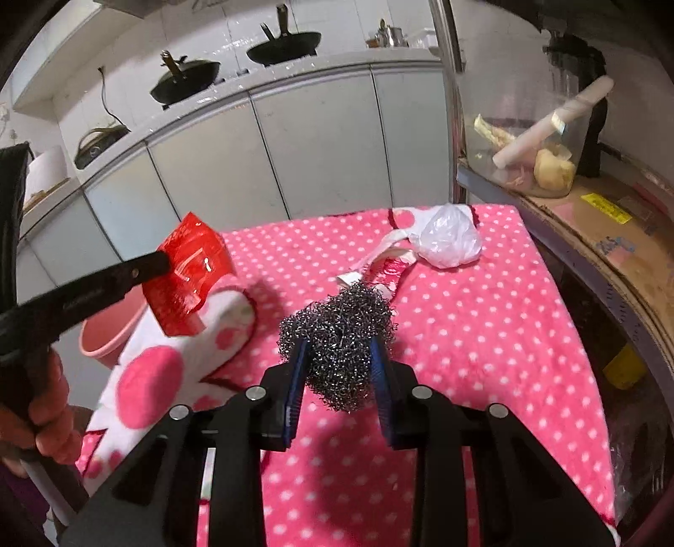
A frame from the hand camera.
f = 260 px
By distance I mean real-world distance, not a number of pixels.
the point at x=309, y=139–the point at x=367, y=340 distance - 80 cm
distance the point at x=298, y=58 to the point at x=321, y=309 - 108 cm
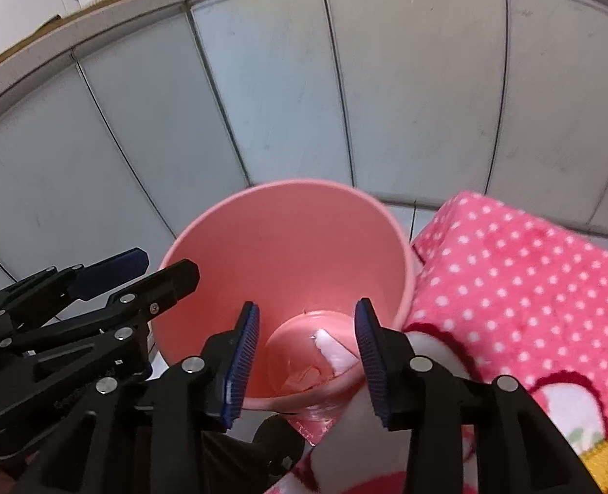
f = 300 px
the point at x=266, y=146–the point at x=284, y=436 distance - 78 cm
distance the point at x=193, y=254 to the point at x=396, y=84 - 58 cm
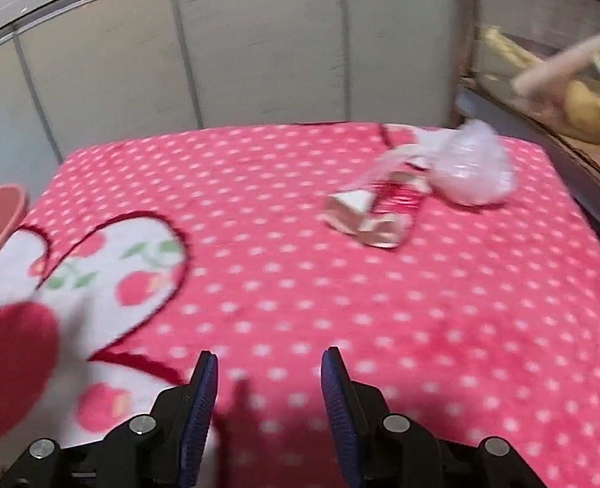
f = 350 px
the point at x=161, y=117–the point at x=15, y=405 distance - 79 cm
distance the point at x=211, y=456 to the point at x=413, y=48 - 101 cm
